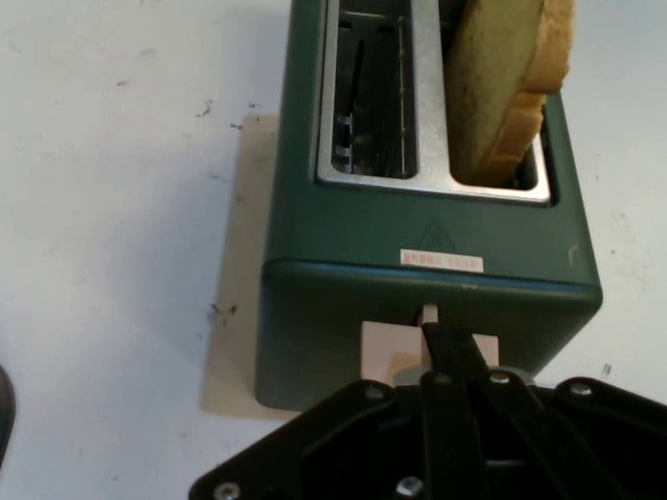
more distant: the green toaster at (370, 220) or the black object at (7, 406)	black object
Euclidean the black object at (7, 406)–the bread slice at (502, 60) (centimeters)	30.0
